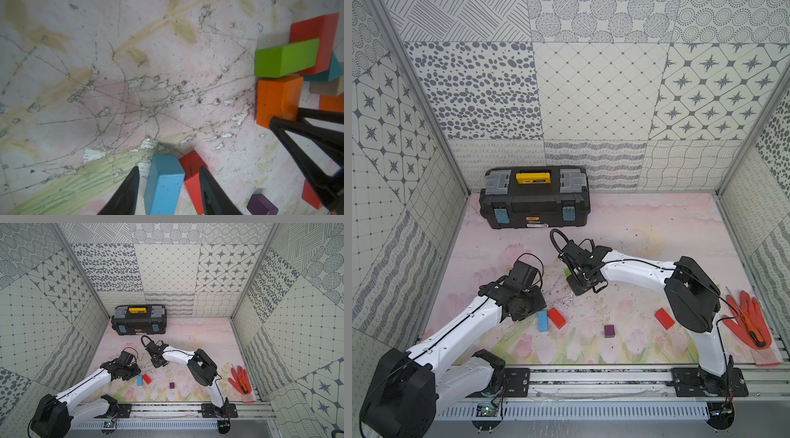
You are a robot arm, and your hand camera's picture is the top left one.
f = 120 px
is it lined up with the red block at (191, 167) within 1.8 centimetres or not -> no
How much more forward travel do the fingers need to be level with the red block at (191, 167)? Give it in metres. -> around 0.027 metres
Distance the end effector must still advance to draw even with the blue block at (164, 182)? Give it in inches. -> around 0.4 inches
